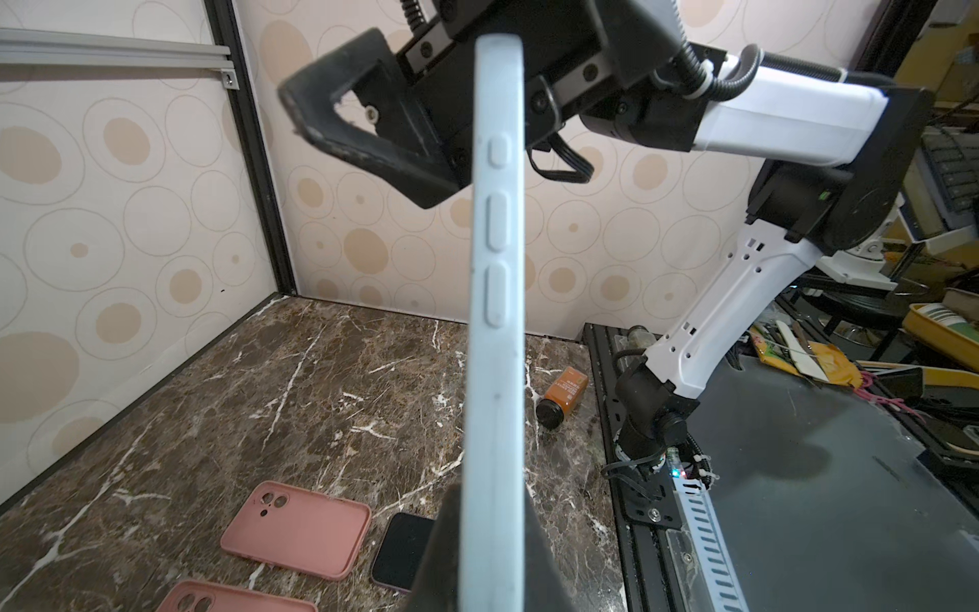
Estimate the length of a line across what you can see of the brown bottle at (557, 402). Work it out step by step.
Actual size ≈ 10.7 cm
Edge pixels: (541, 423), (581, 372)
Size in the image = √((581 − 541)² + (423 − 372)²) = 65 px
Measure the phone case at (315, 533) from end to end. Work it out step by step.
Actual size ≈ 15.2 cm
Edge pixels: (238, 512), (360, 545)
Size in the image = √((360 − 238)² + (545 − 512)²) = 126 px
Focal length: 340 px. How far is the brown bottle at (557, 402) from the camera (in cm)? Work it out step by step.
Depth = focal length × actual size ÷ size in the image = 340 × 10.7 ÷ 65 = 56.0 cm
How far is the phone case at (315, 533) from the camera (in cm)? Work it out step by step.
Depth = focal length × actual size ÷ size in the image = 340 × 15.2 ÷ 126 = 41.0 cm
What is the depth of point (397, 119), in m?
0.14
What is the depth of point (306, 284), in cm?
85.6
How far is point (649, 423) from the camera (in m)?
0.42
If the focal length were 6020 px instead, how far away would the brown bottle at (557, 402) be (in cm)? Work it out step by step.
Depth = focal length × actual size ÷ size in the image = 6020 × 10.7 ÷ 65 = 991.0 cm
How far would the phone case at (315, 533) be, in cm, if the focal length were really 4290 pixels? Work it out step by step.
Depth = focal length × actual size ÷ size in the image = 4290 × 15.2 ÷ 126 = 517.5 cm
